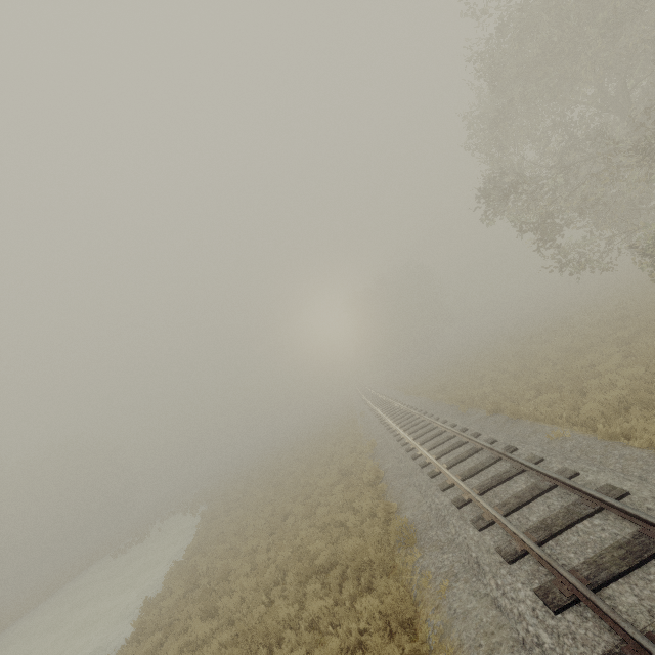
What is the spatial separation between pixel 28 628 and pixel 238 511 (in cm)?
1947

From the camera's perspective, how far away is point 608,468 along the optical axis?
274 inches

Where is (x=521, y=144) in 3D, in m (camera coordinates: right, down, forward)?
(11.22, -10.57, 18.95)

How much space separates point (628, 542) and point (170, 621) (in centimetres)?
1429

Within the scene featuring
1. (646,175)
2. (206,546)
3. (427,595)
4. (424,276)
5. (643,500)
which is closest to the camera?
(643,500)

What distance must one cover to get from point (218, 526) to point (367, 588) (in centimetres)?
1480

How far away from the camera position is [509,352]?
969 inches

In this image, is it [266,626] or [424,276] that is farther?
[424,276]

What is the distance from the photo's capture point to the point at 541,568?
17.4ft

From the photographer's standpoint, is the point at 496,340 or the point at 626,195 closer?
the point at 626,195

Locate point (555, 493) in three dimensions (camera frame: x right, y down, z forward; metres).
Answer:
(4.75, 3.47, 6.83)

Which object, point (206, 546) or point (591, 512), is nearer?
point (591, 512)

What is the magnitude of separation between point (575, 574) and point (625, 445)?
4.31 metres

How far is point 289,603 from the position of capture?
8.74 m

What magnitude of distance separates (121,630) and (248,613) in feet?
32.7

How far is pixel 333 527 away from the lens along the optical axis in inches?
466

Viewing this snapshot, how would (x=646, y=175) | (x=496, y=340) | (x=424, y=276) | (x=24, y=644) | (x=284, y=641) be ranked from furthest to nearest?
(x=424, y=276), (x=496, y=340), (x=24, y=644), (x=646, y=175), (x=284, y=641)

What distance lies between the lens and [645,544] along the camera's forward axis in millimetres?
4707

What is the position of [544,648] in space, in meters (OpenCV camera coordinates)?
(2.80, 4.13, 4.22)

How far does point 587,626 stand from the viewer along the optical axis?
13.6ft

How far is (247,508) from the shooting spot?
22031 mm

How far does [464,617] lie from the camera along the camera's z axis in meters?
5.36
